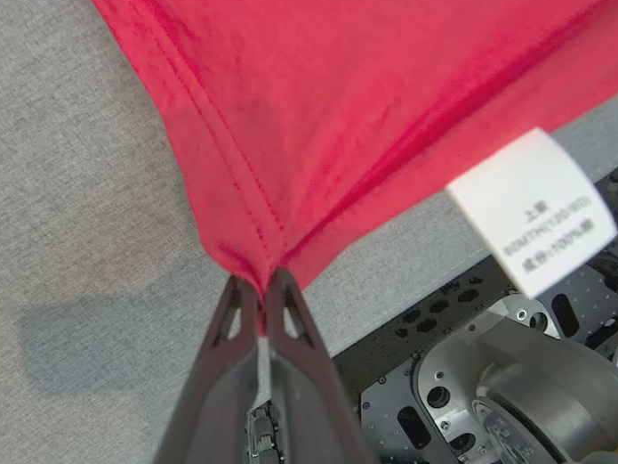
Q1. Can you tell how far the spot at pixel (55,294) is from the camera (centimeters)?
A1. About 17.2 cm

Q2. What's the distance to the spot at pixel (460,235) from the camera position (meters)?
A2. About 0.235 m

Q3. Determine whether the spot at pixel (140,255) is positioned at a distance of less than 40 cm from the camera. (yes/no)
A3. Yes

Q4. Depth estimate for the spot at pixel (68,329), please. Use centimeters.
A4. About 17.6 cm

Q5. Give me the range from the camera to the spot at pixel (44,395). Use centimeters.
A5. About 18.0 cm

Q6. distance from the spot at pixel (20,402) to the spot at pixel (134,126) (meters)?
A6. About 0.127 m

